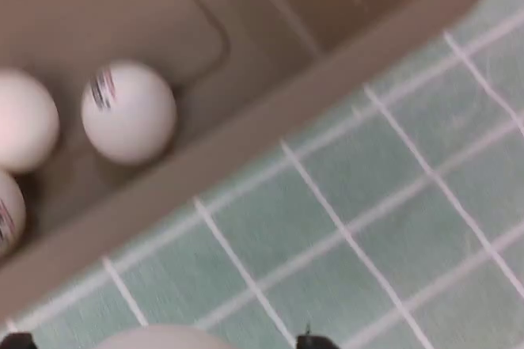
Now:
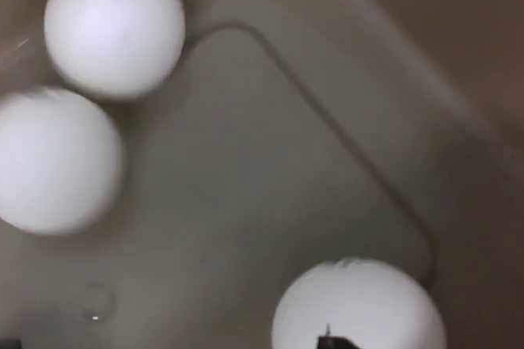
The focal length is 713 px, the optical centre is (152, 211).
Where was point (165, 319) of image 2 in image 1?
[62, 71]
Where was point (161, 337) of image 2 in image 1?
[59, 81]
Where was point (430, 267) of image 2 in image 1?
[221, 46]
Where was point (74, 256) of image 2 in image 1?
[6, 35]
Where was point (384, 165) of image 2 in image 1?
out of view
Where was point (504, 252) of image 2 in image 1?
[264, 39]
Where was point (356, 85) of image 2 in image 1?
out of view
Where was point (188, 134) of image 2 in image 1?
out of view
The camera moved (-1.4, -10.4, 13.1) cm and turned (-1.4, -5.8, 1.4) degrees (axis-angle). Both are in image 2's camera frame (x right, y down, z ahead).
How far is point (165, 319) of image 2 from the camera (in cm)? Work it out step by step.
Match in image 1: (62, 71)
Lens distortion: small
With the camera's turn undone = (62, 71) rotated by (1.4, 5.8, -1.4) degrees = (131, 55)
Parallax in y = 55 - 319 = -264 px
Pixels from centre = 55 - 211 = -156 px
Depth = (focal length * move down - pixels from centre * move ahead) / parallax = (713 * (-10.4) - (-156) * 13.1) / (-264) = (-7415.2 - (-2043.6)) / (-264) = -5371.6 / (-264) = 20.3 cm
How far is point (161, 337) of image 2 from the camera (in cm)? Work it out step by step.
Match in image 1: (59, 81)
Lens distortion: small
With the camera's turn undone = (59, 81) rotated by (1.4, 5.8, -1.4) degrees = (128, 65)
Parallax in y = 65 - 337 = -272 px
Pixels from centre = 65 - 211 = -146 px
Depth = (focal length * move down - pixels from centre * move ahead) / parallax = (713 * (-10.4) - (-146) * 13.1) / (-272) = (-7415.2 - (-1912.6)) / (-272) = -5502.6 / (-272) = 20.2 cm
